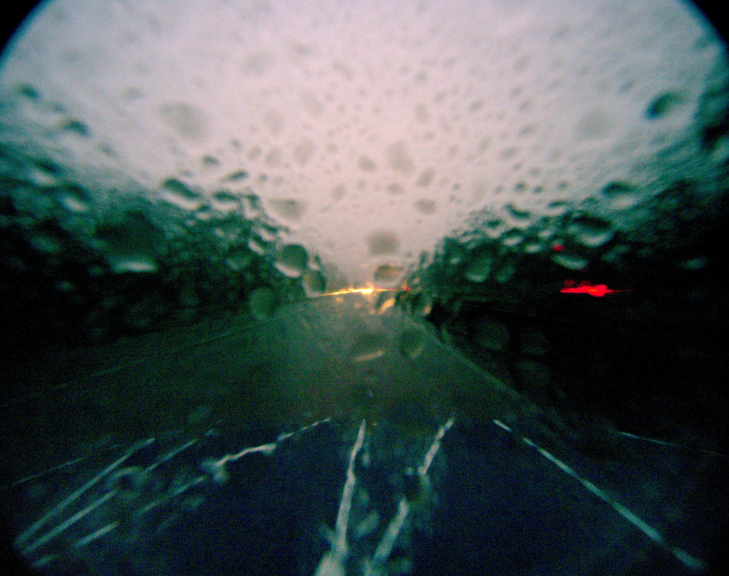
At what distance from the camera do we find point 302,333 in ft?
33.2

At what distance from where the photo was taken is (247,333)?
10.5 metres

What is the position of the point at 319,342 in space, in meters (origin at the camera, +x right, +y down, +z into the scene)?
(-1.47, 1.66, 8.18)

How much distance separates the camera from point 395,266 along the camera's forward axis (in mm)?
8141

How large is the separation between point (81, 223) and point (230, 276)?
76.8 ft

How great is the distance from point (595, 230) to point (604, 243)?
10.3ft

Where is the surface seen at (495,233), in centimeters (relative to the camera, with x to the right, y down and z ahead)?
(3430, -1528, 6769)

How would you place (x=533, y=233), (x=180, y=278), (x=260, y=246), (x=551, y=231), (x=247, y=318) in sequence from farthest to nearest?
(x=551, y=231), (x=533, y=233), (x=260, y=246), (x=180, y=278), (x=247, y=318)

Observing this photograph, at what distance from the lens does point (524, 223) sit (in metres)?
79.0

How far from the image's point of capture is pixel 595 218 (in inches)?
1720

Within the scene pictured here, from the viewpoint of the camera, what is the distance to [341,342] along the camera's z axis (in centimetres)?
825

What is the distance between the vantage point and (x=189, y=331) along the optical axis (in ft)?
38.4

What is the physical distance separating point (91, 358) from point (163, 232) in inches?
1857

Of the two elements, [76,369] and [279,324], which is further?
[279,324]

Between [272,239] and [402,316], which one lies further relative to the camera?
[272,239]

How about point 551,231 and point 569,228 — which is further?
point 551,231

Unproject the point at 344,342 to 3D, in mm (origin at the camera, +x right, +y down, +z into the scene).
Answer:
(-688, 1610, 8039)

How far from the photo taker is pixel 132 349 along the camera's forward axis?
8.12 m

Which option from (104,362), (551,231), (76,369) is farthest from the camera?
(551,231)

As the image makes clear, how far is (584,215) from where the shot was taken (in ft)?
141

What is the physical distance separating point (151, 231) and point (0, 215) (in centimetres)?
2462

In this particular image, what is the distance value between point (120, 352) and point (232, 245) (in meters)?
54.8

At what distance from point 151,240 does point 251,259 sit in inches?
625
